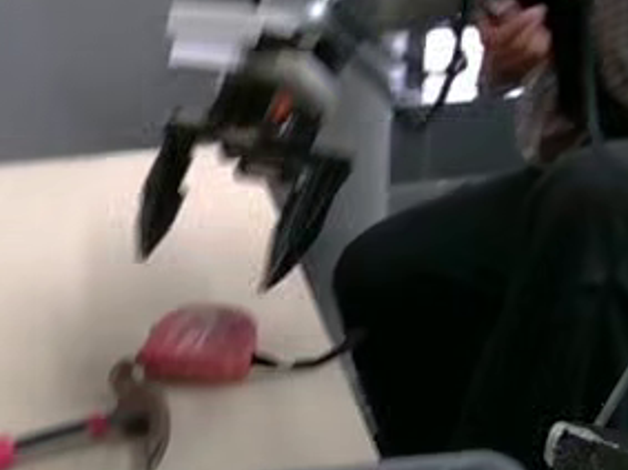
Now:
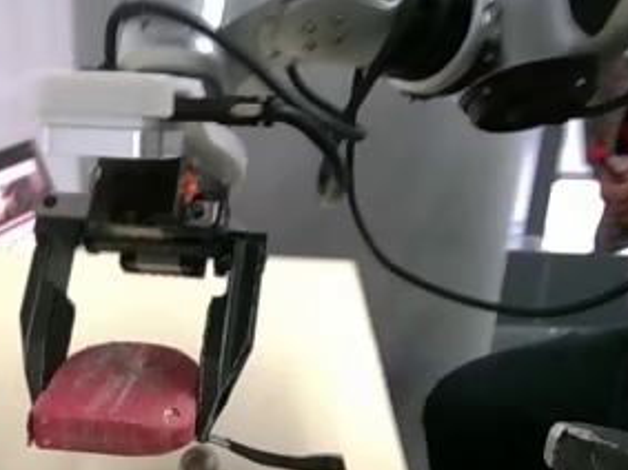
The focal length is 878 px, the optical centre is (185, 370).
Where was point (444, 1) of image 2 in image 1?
moved
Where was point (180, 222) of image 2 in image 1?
moved
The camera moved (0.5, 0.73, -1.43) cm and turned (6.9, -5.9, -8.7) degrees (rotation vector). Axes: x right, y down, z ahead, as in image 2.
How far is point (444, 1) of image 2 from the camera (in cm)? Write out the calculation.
Same point in image 1: it moved, so can't triangulate
Depth by eye ≈ 39.3 cm
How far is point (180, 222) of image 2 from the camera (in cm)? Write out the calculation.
Same point in image 1: it moved, so can't triangulate
Depth by eye ≈ 34.6 cm
